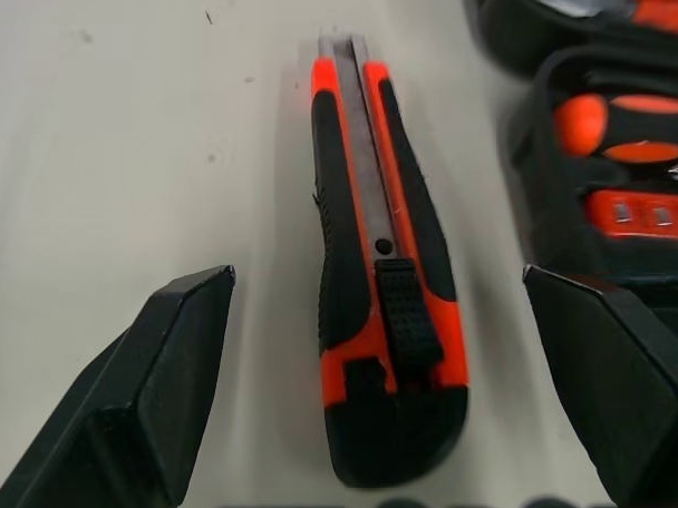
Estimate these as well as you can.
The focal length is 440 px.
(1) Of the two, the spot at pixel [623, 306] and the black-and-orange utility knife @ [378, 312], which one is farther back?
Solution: The black-and-orange utility knife @ [378, 312]
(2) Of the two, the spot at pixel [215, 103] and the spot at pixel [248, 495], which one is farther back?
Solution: The spot at pixel [215, 103]
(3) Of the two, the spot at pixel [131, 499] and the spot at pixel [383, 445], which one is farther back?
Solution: The spot at pixel [383, 445]
